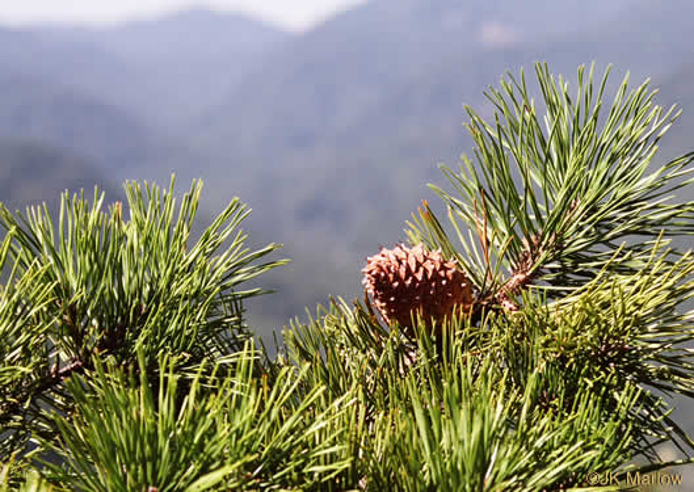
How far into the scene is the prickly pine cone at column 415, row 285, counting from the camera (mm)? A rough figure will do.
Roughly 620mm.
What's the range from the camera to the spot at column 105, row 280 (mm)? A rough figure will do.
I'd say 620mm.
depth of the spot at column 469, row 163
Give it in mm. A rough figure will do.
Roughly 622mm.
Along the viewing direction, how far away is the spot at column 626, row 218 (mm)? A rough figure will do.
622mm.
